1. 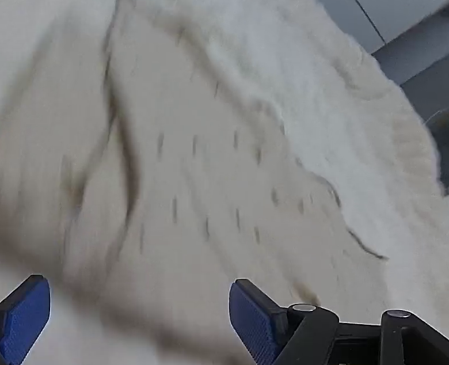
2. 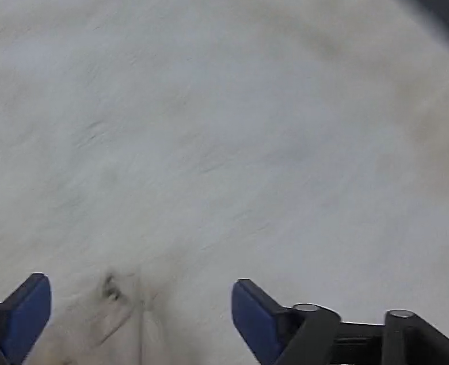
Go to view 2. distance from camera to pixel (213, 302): 10.6 inches
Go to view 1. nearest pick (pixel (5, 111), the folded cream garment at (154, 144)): pixel (5, 111)
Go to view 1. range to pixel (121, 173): 10.5 inches
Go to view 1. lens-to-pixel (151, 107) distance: 13.1 inches
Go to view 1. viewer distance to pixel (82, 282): 8.3 inches
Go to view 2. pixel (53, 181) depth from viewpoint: 10.3 inches
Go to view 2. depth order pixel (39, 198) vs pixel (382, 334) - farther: pixel (39, 198)
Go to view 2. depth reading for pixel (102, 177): 11.0 inches
